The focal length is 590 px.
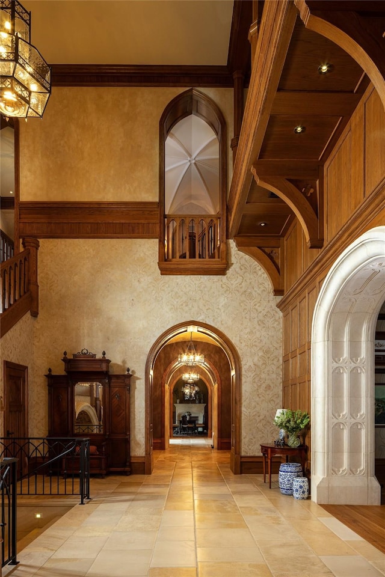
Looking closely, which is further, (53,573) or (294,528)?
(294,528)

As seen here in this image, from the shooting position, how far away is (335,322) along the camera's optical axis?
326 inches

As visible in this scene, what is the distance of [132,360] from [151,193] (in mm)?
3629

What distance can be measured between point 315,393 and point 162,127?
7.13 metres

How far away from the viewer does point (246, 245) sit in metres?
12.3

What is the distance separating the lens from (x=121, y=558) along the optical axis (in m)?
5.68

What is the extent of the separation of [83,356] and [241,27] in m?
7.19

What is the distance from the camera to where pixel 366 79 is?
19.7ft

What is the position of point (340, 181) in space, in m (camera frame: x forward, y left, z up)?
(7.31, -1.83, 1.32)

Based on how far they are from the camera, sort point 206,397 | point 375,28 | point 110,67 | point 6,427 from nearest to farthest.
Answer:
point 375,28 < point 6,427 < point 110,67 < point 206,397

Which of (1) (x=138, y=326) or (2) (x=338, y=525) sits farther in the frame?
(1) (x=138, y=326)

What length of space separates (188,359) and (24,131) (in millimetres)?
9191

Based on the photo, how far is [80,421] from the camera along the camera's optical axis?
12117 mm

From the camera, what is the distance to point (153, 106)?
1307 cm

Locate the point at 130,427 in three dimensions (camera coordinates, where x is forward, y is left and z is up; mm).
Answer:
(12234, 1277, -2884)

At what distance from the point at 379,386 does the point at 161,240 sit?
5.29 meters

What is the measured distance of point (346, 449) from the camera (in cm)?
823

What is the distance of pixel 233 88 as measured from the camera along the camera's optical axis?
42.7 feet

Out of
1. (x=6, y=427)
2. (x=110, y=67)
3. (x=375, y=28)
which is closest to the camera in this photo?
(x=375, y=28)

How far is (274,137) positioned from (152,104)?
654 centimetres

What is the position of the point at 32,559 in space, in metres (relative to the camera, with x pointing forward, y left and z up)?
(5.65, 1.53, -2.59)

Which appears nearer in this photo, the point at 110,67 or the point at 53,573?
the point at 53,573

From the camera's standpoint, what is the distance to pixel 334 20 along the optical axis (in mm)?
4461
